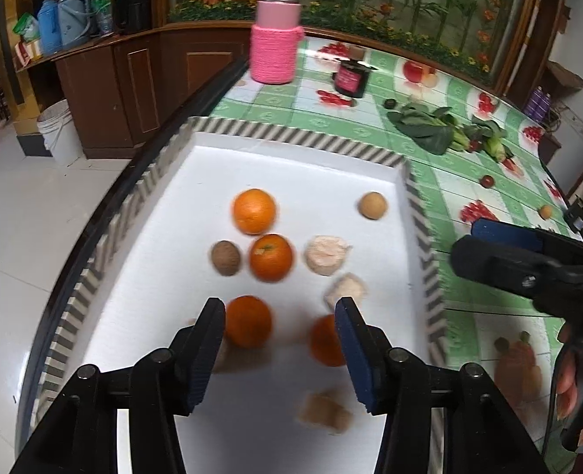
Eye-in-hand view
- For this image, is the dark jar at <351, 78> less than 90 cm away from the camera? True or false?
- true
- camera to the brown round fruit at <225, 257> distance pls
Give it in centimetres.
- approximately 16.9 cm
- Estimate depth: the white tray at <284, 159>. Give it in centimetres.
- approximately 26.4 cm
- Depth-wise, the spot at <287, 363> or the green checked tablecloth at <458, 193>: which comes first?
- the spot at <287, 363>
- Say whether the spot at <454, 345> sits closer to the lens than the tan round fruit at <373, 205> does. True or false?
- true
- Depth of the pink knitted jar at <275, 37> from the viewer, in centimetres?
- approximately 32.3 cm
